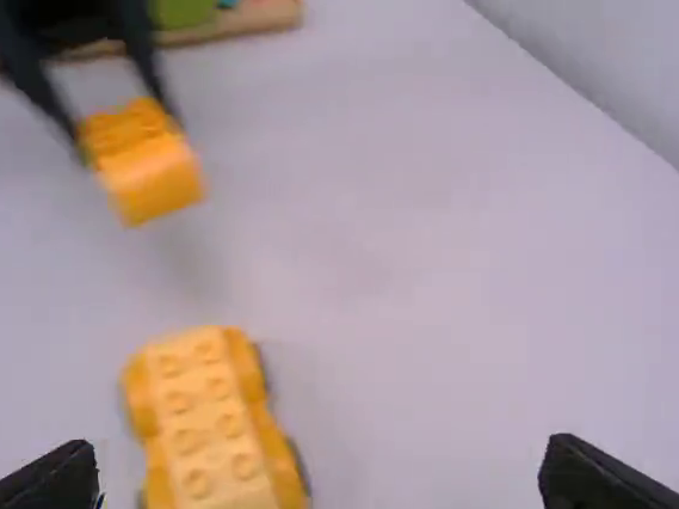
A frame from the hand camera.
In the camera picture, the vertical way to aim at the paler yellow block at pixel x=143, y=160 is up.
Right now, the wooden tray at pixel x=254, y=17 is 44 centimeters from the gripper tips.
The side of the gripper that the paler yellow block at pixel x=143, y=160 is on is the left.
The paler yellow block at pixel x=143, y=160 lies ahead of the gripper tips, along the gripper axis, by 11 centimeters.
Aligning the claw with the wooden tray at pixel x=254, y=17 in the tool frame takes 6 centimeters left and 11 centimeters up.
